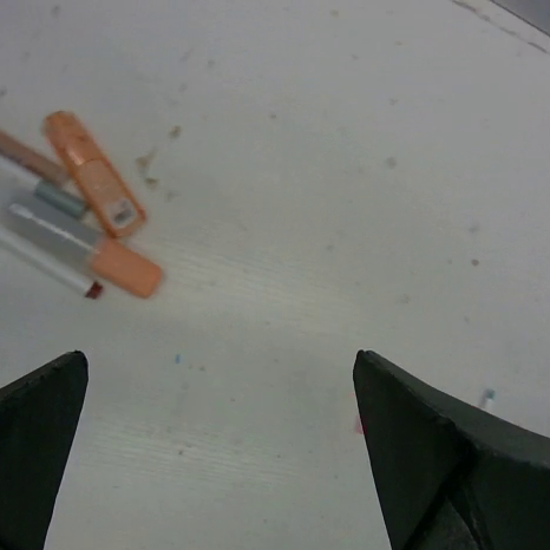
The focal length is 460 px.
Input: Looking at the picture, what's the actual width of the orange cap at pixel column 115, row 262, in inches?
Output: 0.9 inches
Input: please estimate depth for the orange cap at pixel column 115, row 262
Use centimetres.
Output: 28.3 centimetres
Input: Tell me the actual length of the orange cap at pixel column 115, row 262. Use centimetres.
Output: 4.2 centimetres
